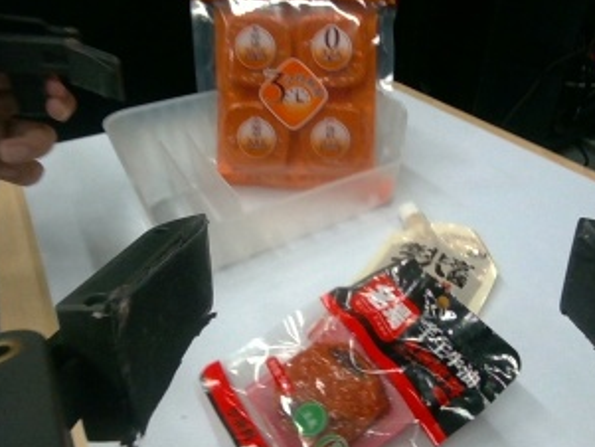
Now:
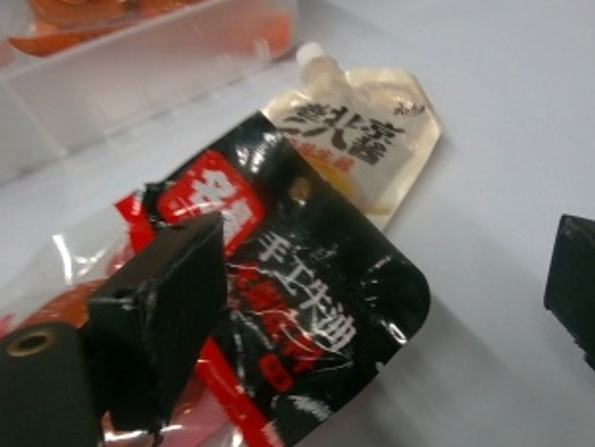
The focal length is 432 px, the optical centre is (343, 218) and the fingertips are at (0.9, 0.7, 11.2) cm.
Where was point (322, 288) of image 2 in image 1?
[458, 356]
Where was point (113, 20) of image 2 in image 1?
[275, 170]
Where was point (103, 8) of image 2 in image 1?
[272, 162]
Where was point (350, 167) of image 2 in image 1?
[449, 288]
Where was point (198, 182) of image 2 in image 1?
[373, 291]
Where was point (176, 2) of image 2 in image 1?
[316, 164]
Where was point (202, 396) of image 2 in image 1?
[400, 406]
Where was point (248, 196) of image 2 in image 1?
[406, 302]
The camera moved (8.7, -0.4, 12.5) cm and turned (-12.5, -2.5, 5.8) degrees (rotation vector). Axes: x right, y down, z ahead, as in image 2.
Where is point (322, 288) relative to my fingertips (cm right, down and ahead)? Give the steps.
Match in image 1: (458, 356)
Lens distortion: small
With the camera's turn undone = (458, 356) rotated by (12.5, 2.5, -5.8) degrees = (482, 246)
Shift in x = 482 − 322 = 160 px
Pixels from centre = 482 − 343 = 139 px
Depth = (focal length × move right − pixels from centre × move ahead) / shift = (432 × 8.7 − 139 × 12.5) / 160 = (3758.4 − 1737.5) / 160 = 2020.9 / 160 = 12.6 cm
Right of the camera = (x − centre x) × depth / focal length = (322 − 343) × 12.6 / 432 = -0.6 cm
Down from the camera = (y − centre y) × depth / focal length = (288 − 218) × 12.6 / 432 = 2.0 cm
Offset = (right, down, depth) − fingertips = (-0.6, 2.0, 12.6) − (0.9, 0.7, 11.2) = (-1.5, 1.3, 1.4) cm
Is that point where the fingertips would close? maybe
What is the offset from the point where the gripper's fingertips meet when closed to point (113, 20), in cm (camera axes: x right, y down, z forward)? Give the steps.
Match in image 1: (275, 170)
Lens distortion: small
With the camera's turn undone = (275, 170) rotated by (12.5, 2.5, -5.8) degrees = (282, 78)
Shift in x = 282 − 113 = 169 px
Pixels from centre = 282 − 343 = -61 px
Depth = (focal length × move right − pixels from centre × move ahead) / shift = (432 × 8.7 − (-61) × 12.5) / 169 = (3758.4 − (-762.5)) / 169 = 4520.9 / 169 = 26.8 cm
Right of the camera ≈ -14.5 cm
Down from the camera ≈ -12.4 cm
Offset = (right, down, depth) − fingertips = (-14.5, -12.4, 26.8) − (0.9, 0.7, 11.2) = (-15.4, -13.1, 15.6) cm
Is that point where the fingertips would close? no
